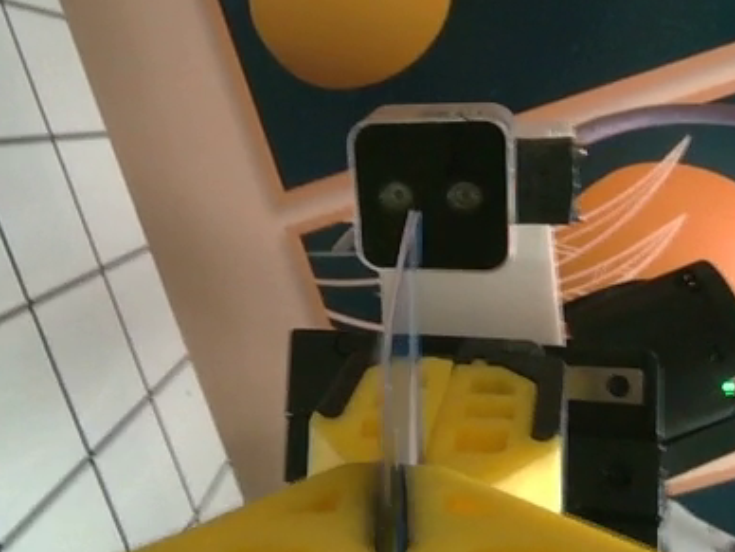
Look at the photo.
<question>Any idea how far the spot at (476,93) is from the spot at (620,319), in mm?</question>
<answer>434 millimeters</answer>
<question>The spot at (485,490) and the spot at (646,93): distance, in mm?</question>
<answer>643 millimeters</answer>
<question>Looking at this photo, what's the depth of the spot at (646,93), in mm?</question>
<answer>651 millimeters</answer>
